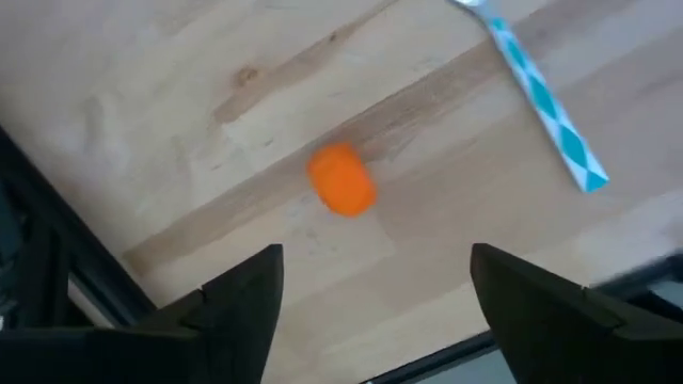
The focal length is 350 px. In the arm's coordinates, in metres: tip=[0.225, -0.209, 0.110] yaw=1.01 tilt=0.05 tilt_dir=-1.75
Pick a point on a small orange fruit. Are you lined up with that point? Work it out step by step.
Small orange fruit: at (343, 182)
Where the gripper would land: (370, 171)
Error right in the image ≈ -0.016 m
Error up in the image ≈ -0.005 m
Image right, in the arm's axes = (cos(yaw), sin(yaw)) = (cos(1.01), sin(1.01)) = (0.532, 0.847)
Image up, in the arm's axes = (-sin(yaw), cos(yaw)) = (-0.847, 0.532)
Move = error right * image right + error up * image up = -0.016 * (0.532, 0.847) + (-0.005) * (-0.847, 0.532) = (-0.004, -0.016) m
Goal = tip + move = (0.225, -0.209) + (-0.004, -0.016) = (0.221, -0.225) m
Distance to move = sqrt((-0.004)^2 + (-0.016)^2) = 0.016 m
Lined up (within 0.02 m)? 0.016 < 0.02, so yes
